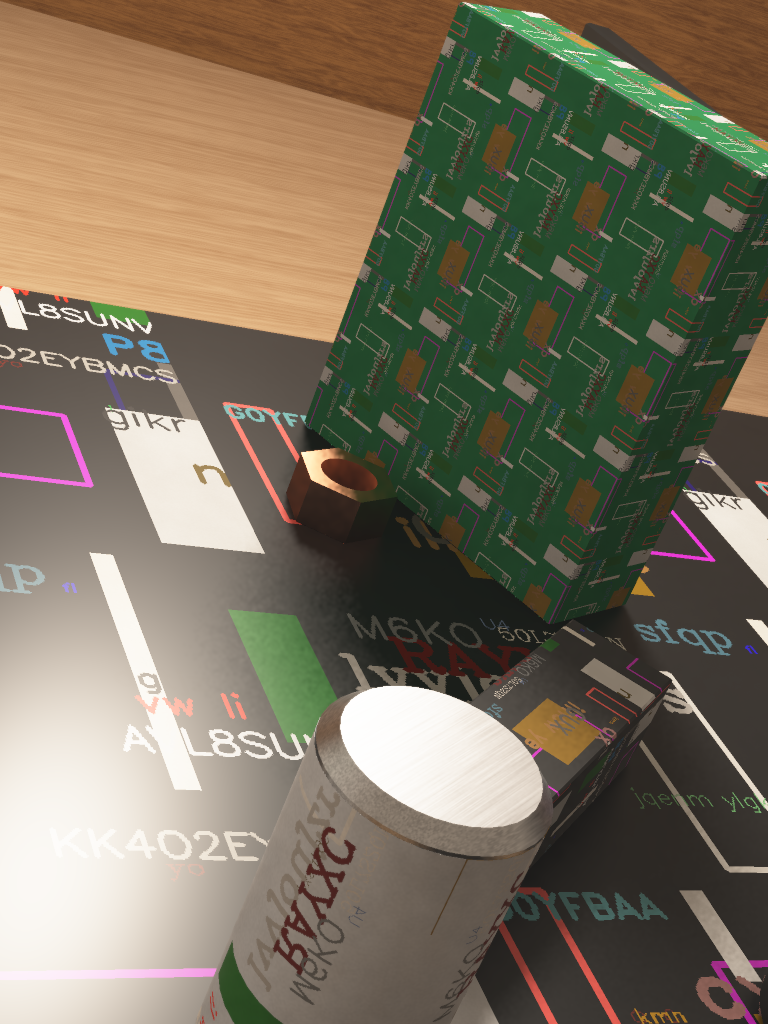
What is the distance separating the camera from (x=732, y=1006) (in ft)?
1.774

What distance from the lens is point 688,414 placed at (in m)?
0.687

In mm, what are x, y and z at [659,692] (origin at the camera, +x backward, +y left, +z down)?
(-612, -97, 64)

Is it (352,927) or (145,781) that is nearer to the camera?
(352,927)

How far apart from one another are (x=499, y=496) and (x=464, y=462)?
23 millimetres

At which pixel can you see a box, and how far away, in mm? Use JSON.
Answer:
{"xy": [551, 308], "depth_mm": 690}

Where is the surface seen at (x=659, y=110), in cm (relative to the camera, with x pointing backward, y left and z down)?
(-65.6, -10.4, -15.2)

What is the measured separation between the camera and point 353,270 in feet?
9.233

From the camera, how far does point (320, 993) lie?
1.181 ft

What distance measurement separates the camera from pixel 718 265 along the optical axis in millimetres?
636

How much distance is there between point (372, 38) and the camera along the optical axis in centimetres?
362.0

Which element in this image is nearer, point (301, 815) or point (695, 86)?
point (301, 815)

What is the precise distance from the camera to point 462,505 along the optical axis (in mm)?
734

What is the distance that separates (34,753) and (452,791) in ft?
0.707

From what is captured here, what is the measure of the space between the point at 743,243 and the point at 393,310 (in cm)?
16.9

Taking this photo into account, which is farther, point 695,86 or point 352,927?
point 695,86

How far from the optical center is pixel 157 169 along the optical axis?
2.904m

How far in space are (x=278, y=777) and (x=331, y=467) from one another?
0.198 m
